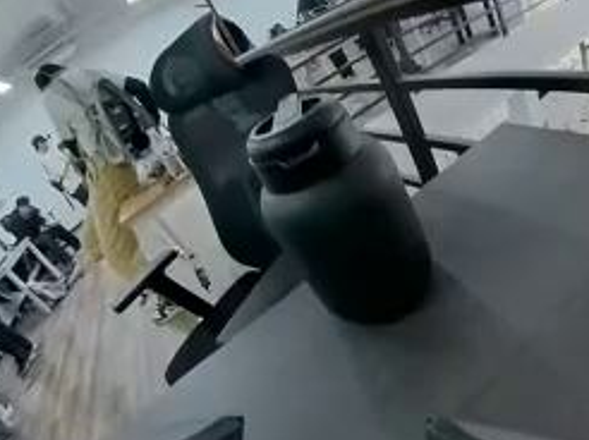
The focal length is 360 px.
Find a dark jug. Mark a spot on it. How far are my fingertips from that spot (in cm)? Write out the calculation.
Where the fingertips would meet: pixel (307, 421), depth ~ 10.7 cm
Dark jug: pixel (336, 204), depth ~ 33.5 cm
Forward = object depth - fingertip depth = 33.5 - 10.7 = 22.8 cm
Right of the fingertips ~ 1.3 cm
Down from the fingertips ~ -9.6 cm
Distance = sqrt(forward**2 + right**2 + down**2) = sqrt(22.8**2 + 1.3**2 + (-9.6)**2) = 24.8 cm
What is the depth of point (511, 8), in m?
3.129
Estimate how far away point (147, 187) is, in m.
1.710
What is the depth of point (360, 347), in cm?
38.9
